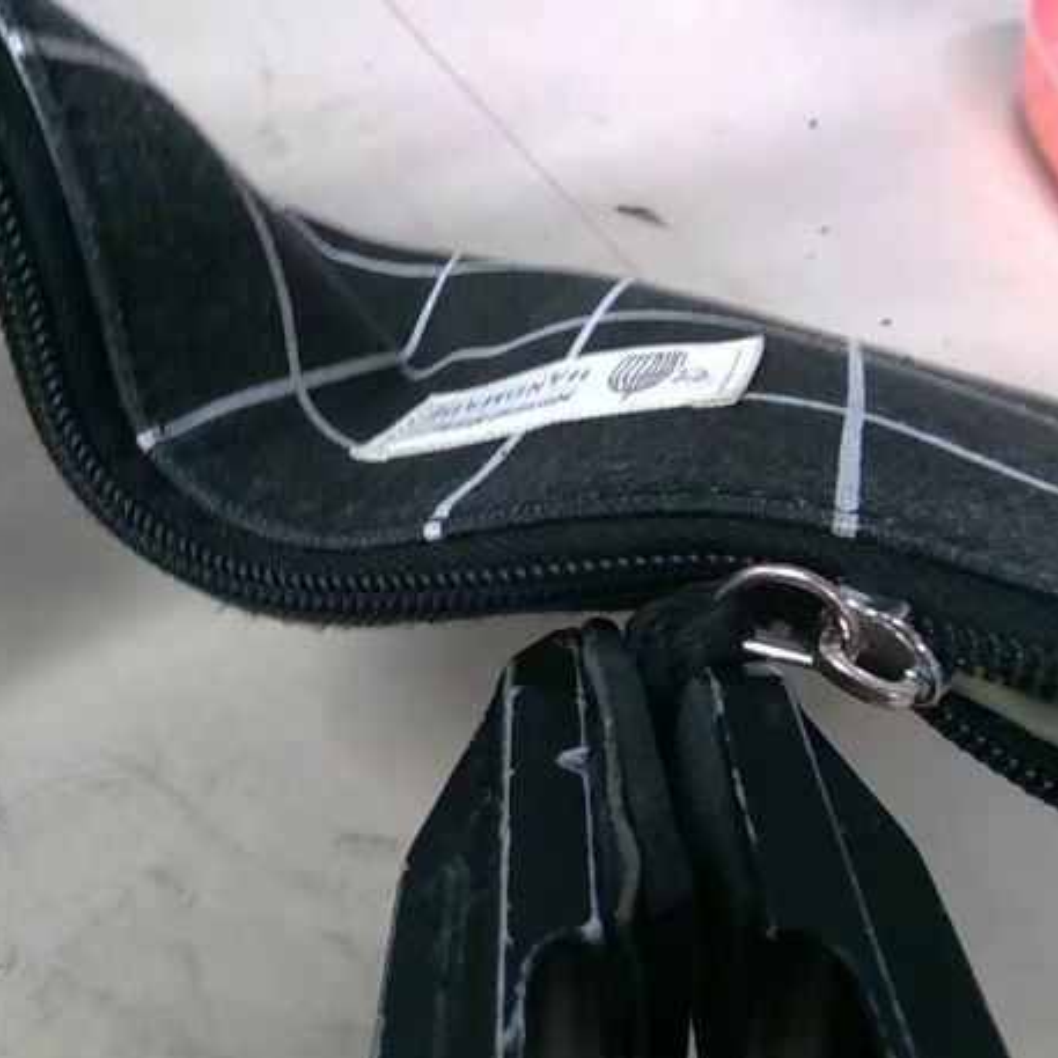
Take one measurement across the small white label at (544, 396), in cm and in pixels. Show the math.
Physical size: about 4.5 cm
Opposite edges: (394, 421), (760, 362)
Size in pixels = sqrt((760 - 394)^2 + (421 - 362)^2) = 371 px
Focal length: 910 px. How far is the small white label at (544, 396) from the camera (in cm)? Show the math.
Distance from the camera = focal length * physical size / size in pixels = 910 * 4.5 / 371 = 11.0 cm
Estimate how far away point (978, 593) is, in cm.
8.0
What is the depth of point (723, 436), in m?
0.092
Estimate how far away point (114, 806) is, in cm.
15.0
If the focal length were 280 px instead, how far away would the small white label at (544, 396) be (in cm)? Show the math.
Distance from the camera = focal length * physical size / size in pixels = 280 * 4.5 / 371 = 3.4 cm
